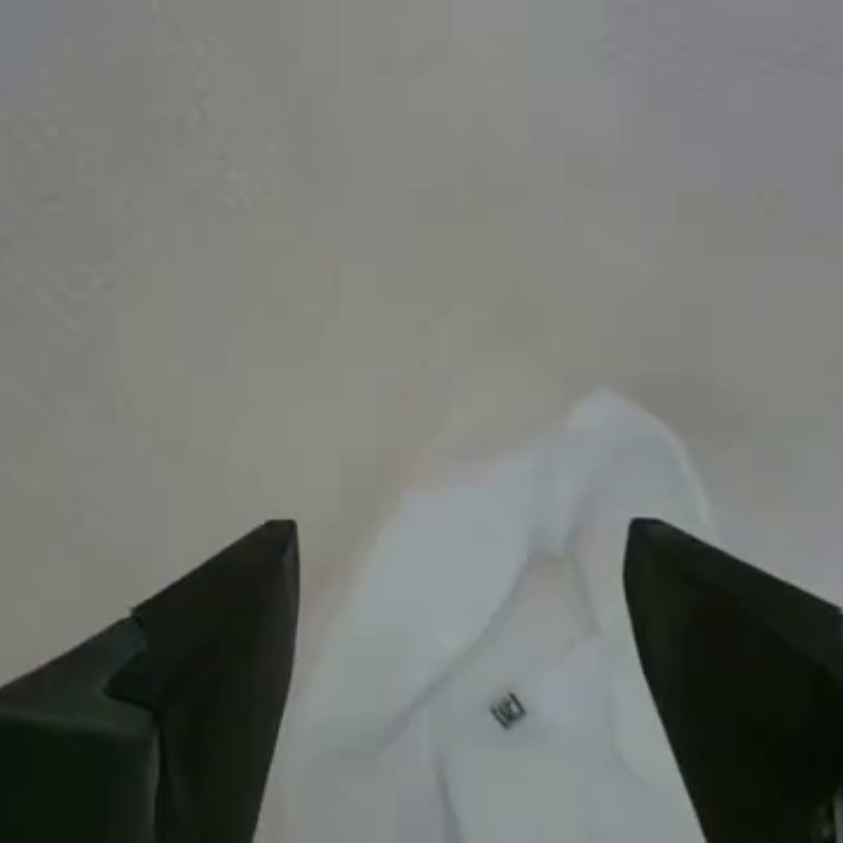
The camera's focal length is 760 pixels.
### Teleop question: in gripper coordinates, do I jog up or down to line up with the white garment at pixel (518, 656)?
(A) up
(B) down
B

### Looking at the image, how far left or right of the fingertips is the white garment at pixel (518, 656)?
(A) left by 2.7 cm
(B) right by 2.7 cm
B

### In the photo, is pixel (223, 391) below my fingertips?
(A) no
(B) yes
A

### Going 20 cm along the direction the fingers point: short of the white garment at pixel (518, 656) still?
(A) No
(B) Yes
A

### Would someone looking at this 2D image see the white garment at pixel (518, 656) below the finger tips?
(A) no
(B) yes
B

